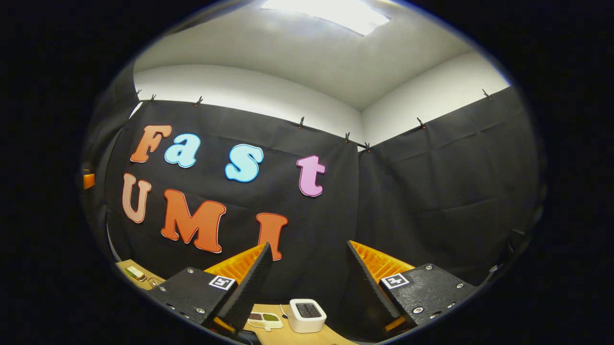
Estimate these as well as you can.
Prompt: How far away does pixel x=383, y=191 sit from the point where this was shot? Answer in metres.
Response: 0.834 m

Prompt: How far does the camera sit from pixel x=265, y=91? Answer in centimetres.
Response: 167.9 cm

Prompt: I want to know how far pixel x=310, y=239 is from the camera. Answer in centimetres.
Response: 77.6 cm

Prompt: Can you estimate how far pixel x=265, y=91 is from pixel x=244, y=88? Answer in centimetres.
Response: 29.2 cm

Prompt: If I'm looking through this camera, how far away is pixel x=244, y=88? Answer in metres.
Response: 1.552 m

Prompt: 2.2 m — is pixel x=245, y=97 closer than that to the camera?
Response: yes

